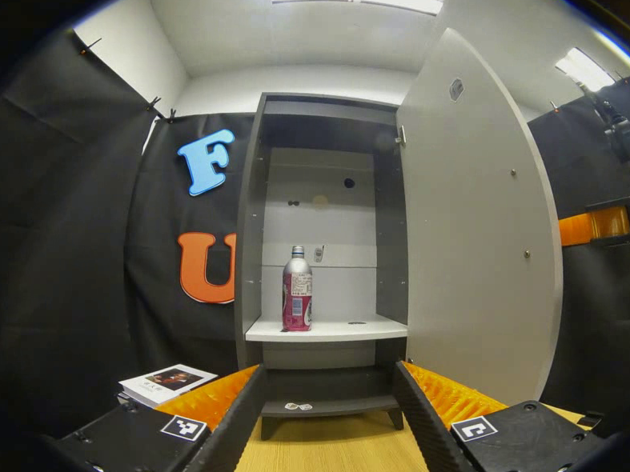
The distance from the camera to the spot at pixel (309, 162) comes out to 80 centimetres.
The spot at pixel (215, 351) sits 78 centimetres from the camera.
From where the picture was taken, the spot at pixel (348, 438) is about 44 centimetres away.
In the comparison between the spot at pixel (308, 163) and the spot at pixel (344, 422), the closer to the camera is the spot at pixel (344, 422).
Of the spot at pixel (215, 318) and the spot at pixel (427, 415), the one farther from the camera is the spot at pixel (215, 318).
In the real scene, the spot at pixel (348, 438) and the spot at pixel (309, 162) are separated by 91 centimetres, point to point.
